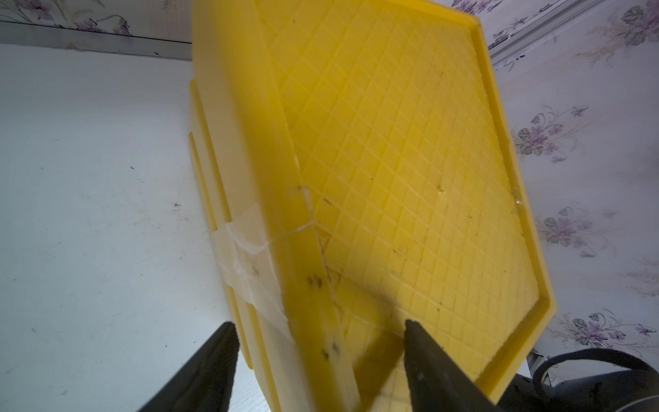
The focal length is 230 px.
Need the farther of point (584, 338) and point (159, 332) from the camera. point (584, 338)
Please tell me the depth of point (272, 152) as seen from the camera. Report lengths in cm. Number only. 7
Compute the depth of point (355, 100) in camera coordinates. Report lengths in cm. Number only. 10
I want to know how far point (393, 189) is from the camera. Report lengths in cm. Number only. 11
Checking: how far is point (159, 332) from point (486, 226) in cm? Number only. 30
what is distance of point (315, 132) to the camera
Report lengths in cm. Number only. 9
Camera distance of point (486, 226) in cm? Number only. 14
